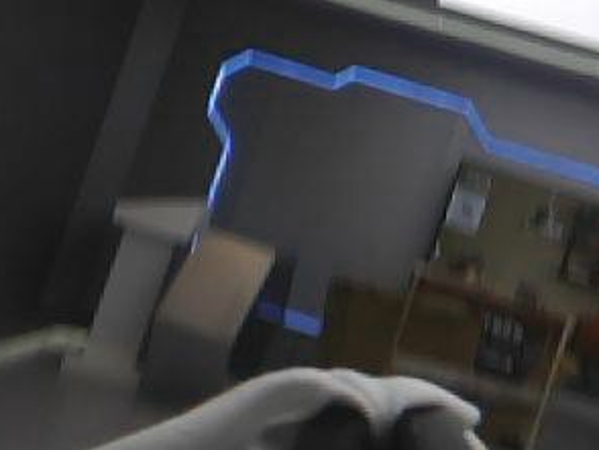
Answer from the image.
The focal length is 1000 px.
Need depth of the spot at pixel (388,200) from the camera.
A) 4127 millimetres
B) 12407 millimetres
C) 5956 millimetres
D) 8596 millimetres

C

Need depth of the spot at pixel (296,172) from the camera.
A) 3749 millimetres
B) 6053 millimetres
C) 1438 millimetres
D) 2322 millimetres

B

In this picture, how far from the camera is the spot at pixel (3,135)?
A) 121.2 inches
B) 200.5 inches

B

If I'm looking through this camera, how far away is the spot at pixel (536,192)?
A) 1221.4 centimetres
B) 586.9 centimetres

B

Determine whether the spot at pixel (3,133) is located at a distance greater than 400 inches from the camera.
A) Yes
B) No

B

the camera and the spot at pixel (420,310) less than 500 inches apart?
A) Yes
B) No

A

